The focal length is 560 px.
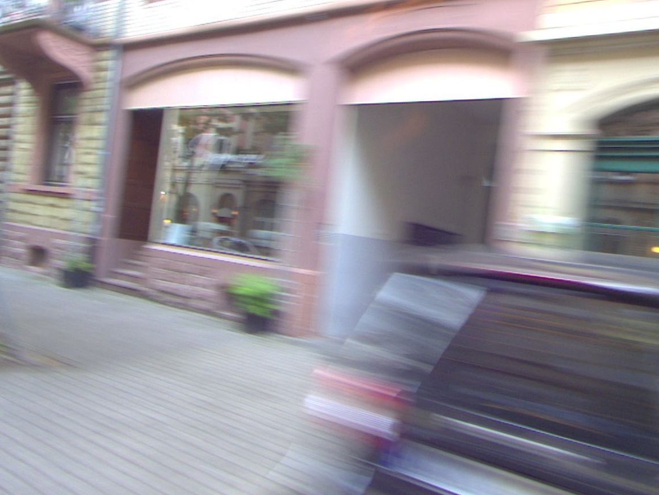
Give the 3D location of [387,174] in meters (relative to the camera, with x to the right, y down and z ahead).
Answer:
(0.97, -1.17, 9.33)

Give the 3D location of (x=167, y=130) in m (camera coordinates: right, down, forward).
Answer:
(-3.25, -2.27, 11.77)

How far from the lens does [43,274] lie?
11.9 metres

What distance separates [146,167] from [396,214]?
5163mm

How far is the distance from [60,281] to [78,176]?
6.55ft

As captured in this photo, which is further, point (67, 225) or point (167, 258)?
point (67, 225)

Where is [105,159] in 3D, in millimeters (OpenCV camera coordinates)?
(-4186, -1572, 11014)

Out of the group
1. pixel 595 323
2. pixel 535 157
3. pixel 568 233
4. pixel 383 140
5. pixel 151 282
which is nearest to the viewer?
pixel 595 323

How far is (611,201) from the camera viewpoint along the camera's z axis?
25.8 ft

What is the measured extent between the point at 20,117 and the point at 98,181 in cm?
341

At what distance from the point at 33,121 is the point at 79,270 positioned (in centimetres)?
404

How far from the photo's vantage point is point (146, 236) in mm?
11616

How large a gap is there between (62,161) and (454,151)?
8623 millimetres

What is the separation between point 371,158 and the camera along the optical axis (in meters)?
8.91

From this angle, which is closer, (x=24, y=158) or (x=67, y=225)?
(x=67, y=225)

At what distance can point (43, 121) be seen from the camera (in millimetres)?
12617

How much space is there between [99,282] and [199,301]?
279 cm

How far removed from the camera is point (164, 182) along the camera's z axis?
1020 cm

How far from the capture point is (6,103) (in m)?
13.4

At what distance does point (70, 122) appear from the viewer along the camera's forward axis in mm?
12153

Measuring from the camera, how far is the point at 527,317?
1599 millimetres

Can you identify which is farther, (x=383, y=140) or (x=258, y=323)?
(x=383, y=140)

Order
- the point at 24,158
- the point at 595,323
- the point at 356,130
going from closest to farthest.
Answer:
the point at 595,323 → the point at 356,130 → the point at 24,158
